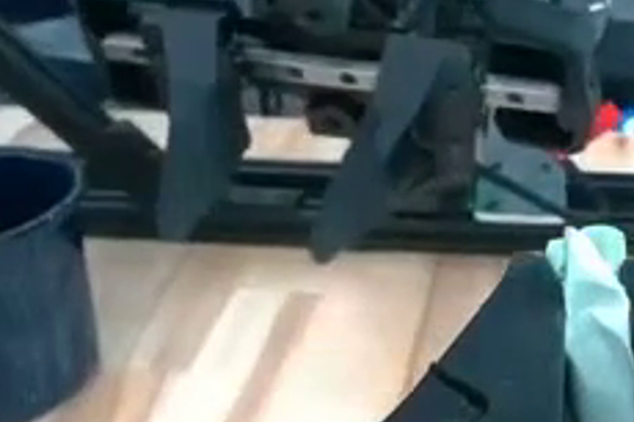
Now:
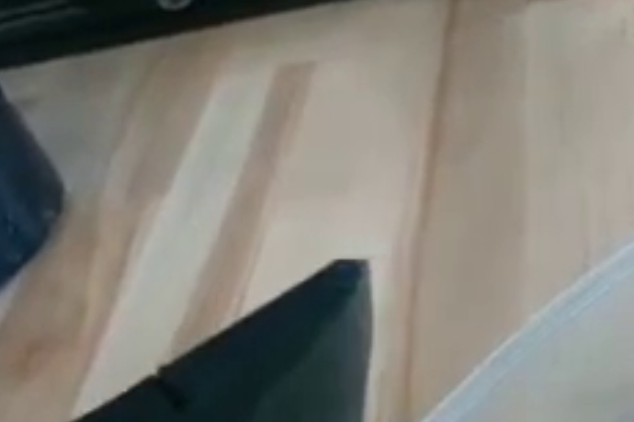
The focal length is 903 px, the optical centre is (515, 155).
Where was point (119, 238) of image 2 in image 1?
[144, 400]
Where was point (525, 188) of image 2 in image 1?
out of view
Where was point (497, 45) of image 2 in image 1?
[466, 316]
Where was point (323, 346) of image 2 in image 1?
on the gripper
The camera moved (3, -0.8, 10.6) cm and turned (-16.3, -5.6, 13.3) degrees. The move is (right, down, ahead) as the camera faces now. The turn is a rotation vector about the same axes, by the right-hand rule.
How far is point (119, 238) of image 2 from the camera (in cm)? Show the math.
Same point in image 1: (144, 400)
Lens distortion: small
With the camera's turn undone = (144, 400) rotated by (16.3, 5.6, -13.3) degrees = (289, 198)
Shift in x = 289 − 119 = 170 px
Pixels from centre = 289 − 515 = -226 px
Depth = (focal length × move right − pixels from centre × move ahead) / shift = (903 × 3 − (-226) × 10.6) / 170 = (2709 − (-2395.6)) / 170 = 5104.6 / 170 = 30.0 cm
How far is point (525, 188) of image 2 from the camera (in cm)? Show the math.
Same point in image 1: out of view, so can't triangulate
Depth ≈ 27.7 cm
